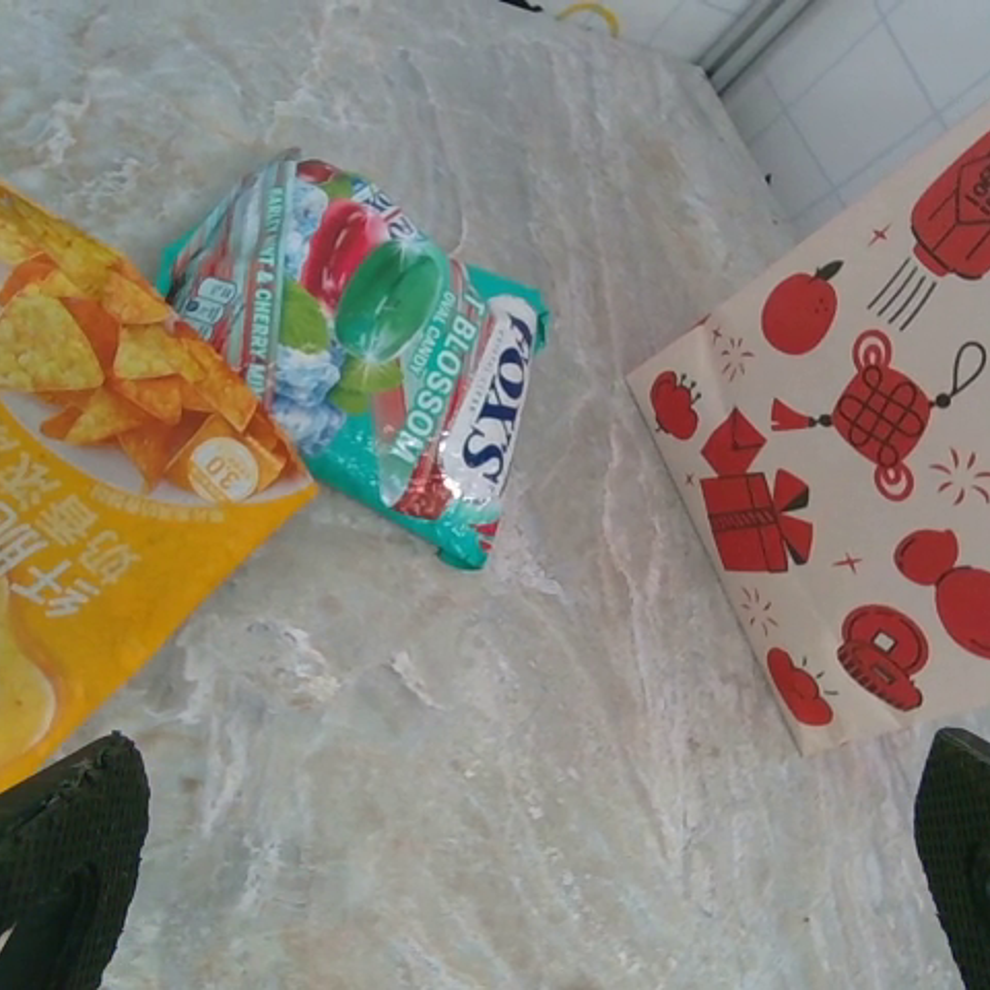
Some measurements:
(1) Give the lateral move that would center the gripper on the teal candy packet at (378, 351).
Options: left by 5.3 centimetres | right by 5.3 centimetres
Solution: left by 5.3 centimetres
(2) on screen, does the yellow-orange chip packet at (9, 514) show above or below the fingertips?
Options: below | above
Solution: above
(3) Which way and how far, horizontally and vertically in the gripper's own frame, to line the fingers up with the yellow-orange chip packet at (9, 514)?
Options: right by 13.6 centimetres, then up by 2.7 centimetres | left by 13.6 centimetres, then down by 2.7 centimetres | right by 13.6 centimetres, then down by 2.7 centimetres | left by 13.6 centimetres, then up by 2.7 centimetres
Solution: left by 13.6 centimetres, then down by 2.7 centimetres
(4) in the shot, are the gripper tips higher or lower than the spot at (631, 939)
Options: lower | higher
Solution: higher
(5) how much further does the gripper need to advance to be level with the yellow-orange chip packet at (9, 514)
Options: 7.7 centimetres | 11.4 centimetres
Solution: 11.4 centimetres
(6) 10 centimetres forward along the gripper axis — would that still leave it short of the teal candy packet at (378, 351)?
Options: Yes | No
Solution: Yes
